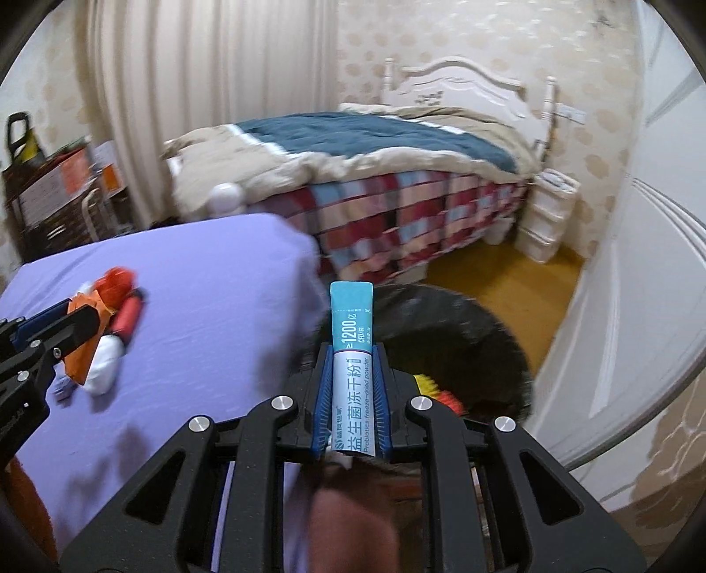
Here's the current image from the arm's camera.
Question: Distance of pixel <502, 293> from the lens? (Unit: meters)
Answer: ~1.233 m

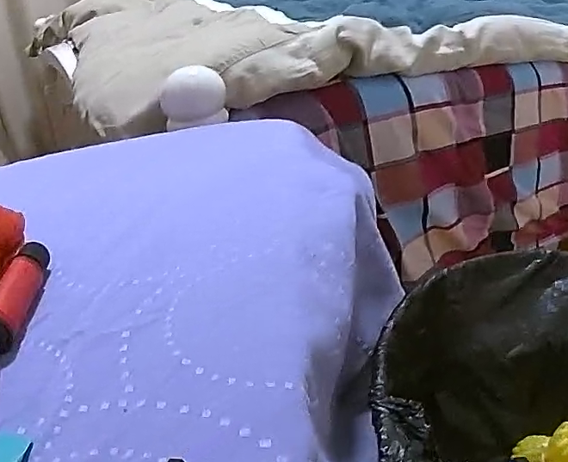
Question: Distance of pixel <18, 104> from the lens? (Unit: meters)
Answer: ~1.838 m

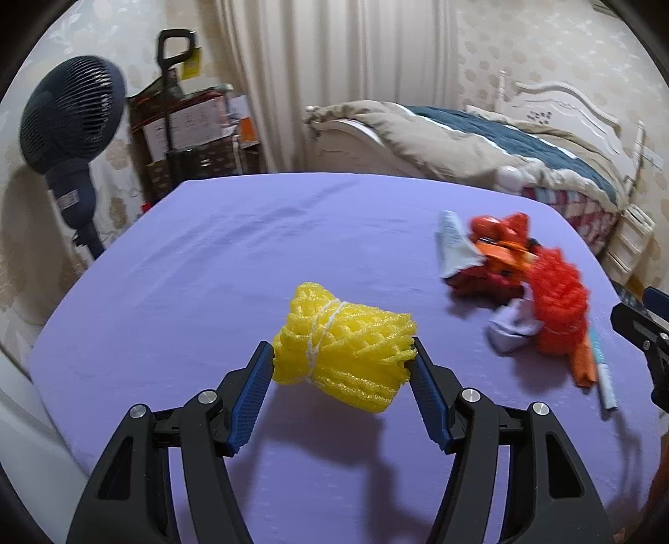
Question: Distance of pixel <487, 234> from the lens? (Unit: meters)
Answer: ~0.242 m

